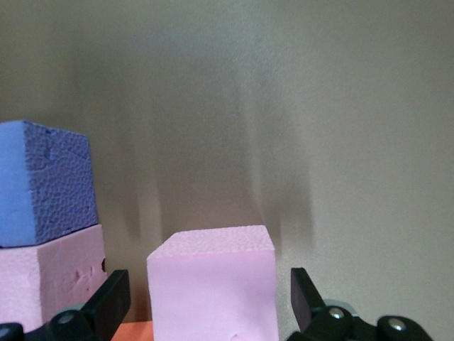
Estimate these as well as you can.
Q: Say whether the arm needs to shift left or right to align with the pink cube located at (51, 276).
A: For the pink cube located at (51, 276), it's left.
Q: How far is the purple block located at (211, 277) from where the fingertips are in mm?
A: Estimated at 42 millimeters.
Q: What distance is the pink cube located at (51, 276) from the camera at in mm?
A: Roughly 136 millimeters from the viewpoint.
